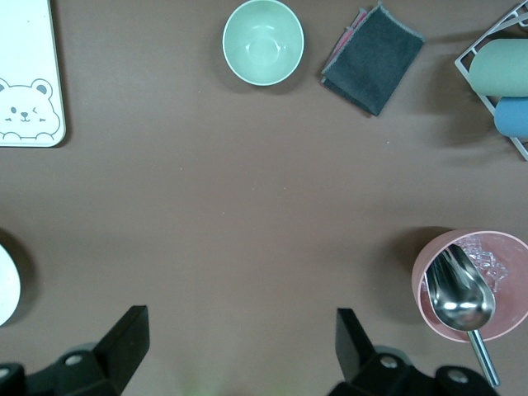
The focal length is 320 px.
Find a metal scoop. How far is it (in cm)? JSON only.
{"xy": [463, 299], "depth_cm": 52.4}
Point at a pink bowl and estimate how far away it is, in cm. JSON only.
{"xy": [508, 249], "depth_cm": 53.3}
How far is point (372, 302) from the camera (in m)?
0.61
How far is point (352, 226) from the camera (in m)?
0.58
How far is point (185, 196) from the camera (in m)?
0.57
